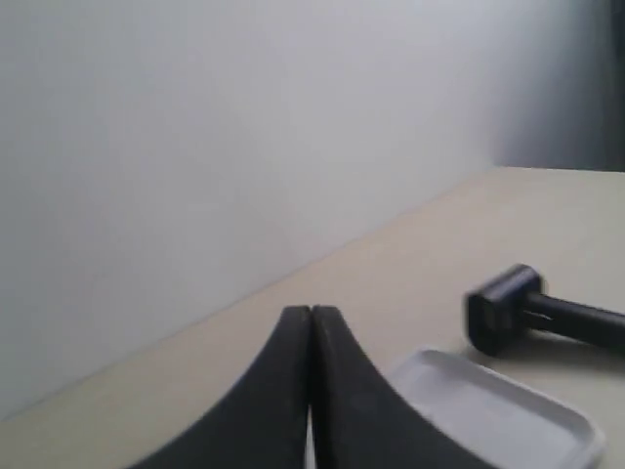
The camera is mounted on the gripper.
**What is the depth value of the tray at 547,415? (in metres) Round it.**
0.42 m.

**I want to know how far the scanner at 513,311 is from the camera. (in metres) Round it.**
0.50 m.

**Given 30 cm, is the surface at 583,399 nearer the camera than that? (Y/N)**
N.

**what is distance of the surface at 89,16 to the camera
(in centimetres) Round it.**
60 cm.

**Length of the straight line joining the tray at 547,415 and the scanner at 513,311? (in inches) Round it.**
4 in.

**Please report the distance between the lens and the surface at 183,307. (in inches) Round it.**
29 in.

